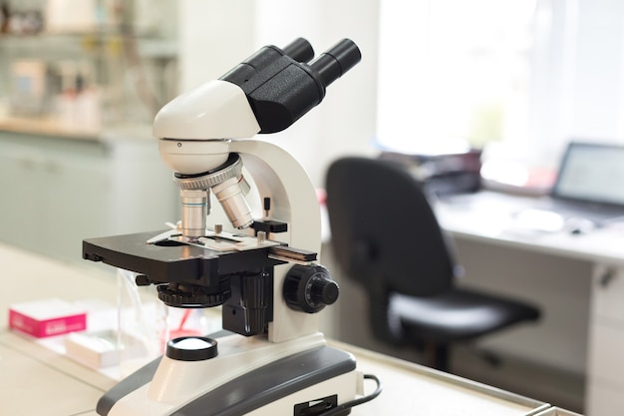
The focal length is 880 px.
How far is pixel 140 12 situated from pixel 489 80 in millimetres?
1741

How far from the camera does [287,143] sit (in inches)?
130

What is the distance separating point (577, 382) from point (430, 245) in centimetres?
103

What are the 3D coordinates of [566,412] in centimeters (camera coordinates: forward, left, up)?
(122, -35, -28)

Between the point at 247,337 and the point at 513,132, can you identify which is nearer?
the point at 247,337

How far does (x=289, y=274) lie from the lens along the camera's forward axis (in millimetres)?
1148

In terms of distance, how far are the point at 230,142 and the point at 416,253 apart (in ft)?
4.94

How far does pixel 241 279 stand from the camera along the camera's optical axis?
44.3 inches

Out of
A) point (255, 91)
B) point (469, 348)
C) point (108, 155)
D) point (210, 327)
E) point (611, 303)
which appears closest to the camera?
point (255, 91)

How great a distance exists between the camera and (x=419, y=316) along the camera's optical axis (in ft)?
8.47

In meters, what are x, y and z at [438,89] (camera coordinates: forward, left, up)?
(3.64, -0.52, 0.49)

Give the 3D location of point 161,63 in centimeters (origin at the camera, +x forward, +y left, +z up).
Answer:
(423, 72, 70)

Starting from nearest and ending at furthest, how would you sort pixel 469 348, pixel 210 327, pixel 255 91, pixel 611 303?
pixel 255 91 → pixel 210 327 → pixel 611 303 → pixel 469 348

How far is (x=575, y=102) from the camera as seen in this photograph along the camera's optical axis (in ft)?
10.4

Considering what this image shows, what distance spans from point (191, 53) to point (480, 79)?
3.77ft

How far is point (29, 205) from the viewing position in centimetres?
422

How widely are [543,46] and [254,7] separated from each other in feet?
3.50

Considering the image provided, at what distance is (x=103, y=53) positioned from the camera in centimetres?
457

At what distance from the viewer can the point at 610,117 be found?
309 centimetres

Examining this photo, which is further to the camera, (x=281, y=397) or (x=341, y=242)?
(x=341, y=242)

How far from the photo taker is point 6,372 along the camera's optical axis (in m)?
1.29

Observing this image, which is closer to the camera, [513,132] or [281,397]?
[281,397]

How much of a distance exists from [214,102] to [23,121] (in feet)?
11.8
